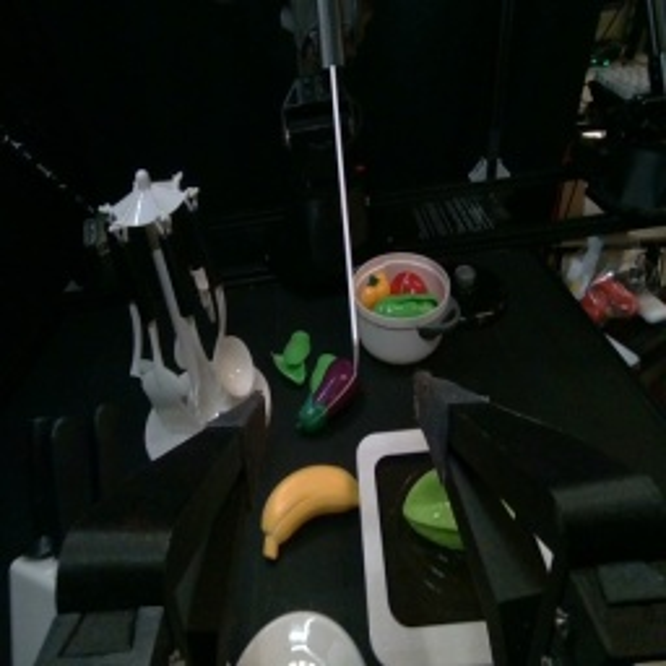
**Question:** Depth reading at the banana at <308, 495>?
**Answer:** The depth is 336 mm.

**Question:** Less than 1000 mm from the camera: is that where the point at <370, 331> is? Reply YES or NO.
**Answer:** YES

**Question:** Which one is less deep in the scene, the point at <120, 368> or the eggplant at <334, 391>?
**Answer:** The eggplant at <334, 391>, by the look of it.

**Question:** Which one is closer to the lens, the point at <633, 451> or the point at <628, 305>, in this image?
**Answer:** The point at <633, 451>, it seems.

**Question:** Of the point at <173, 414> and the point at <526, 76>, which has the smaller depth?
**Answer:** The point at <173, 414> is the nearer one.

